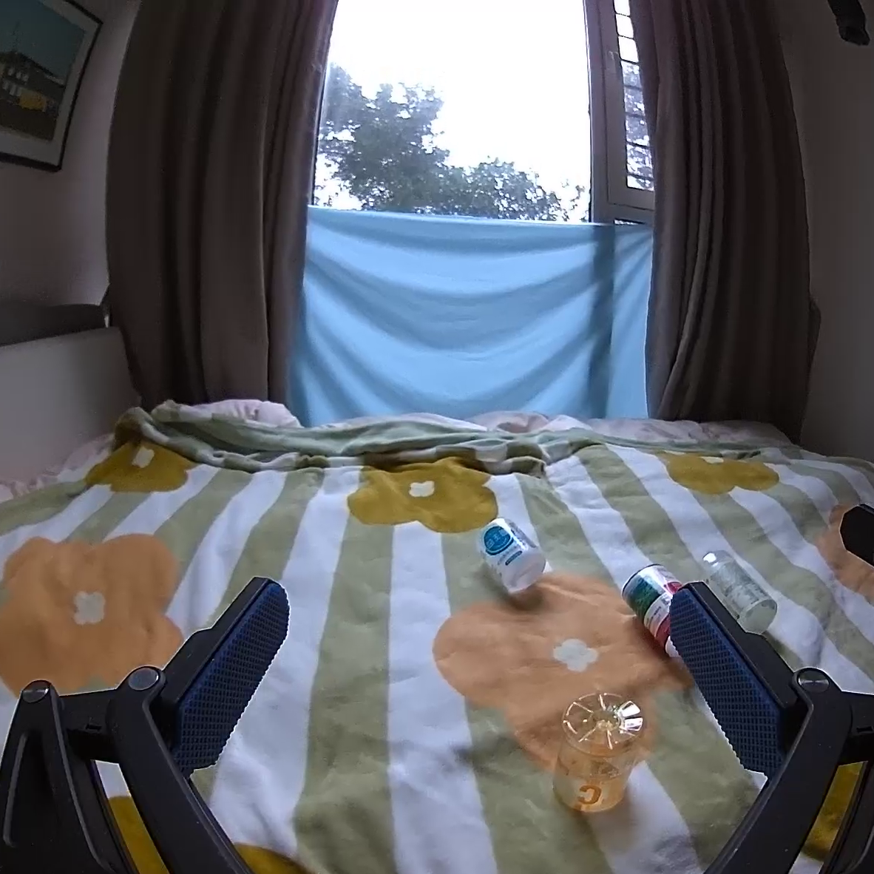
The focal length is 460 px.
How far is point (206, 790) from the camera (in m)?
0.222
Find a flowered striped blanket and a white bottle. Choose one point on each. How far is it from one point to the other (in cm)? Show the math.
Flowered striped blanket: pixel (379, 778), depth ≈ 27.0 cm
White bottle: pixel (511, 555), depth ≈ 52.0 cm
Gap across the image ≈ 16.6 cm
Depth gap = 52.0 − 27.0 = 25.0 cm
Distance = √(gap across the image² + depth gap²) = √(16.6² + 25.0²) = 30.0 cm
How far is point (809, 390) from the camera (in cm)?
120.1
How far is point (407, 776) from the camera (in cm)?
27.6
